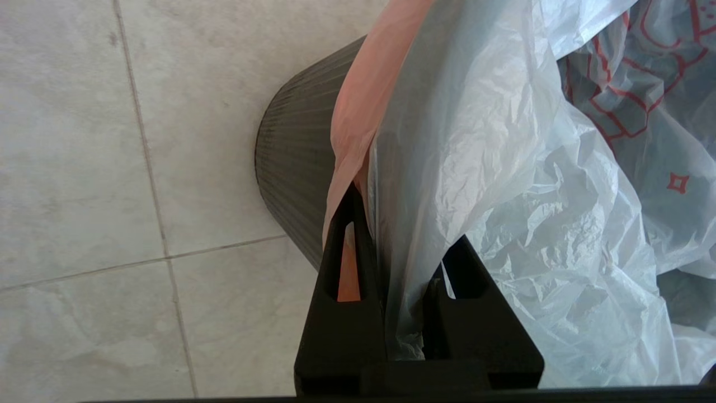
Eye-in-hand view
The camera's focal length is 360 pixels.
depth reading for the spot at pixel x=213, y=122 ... 34.1cm
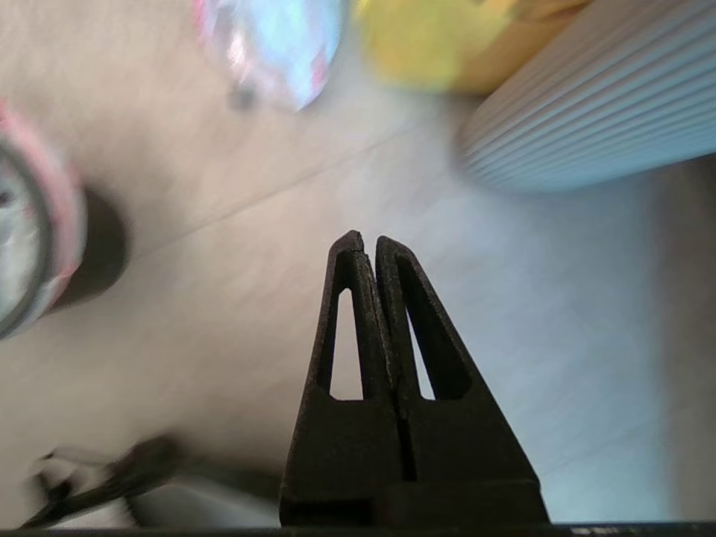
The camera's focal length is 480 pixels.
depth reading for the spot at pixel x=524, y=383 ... 79.5cm
